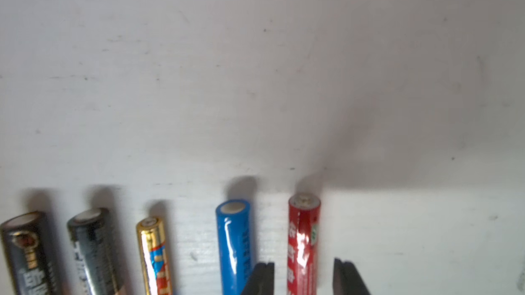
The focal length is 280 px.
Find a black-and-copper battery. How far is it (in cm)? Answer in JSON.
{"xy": [98, 271], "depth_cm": 11.2}
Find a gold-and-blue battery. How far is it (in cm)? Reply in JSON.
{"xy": [157, 271], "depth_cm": 11.6}
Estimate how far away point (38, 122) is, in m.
0.111
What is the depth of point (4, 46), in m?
0.106
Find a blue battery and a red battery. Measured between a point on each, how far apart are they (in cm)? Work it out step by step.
Blue battery: at (233, 245), depth ≈ 10.9 cm
Red battery: at (304, 236), depth ≈ 11.0 cm
Offset across the image ≈ 2.8 cm
Depth offset = 11.0 − 10.9 = 0.1 cm
Straight-line distance = √(offset across the image² + depth offset²) = √(2.8² + 0.1²) = 2.8 cm
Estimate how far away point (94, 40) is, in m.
0.106
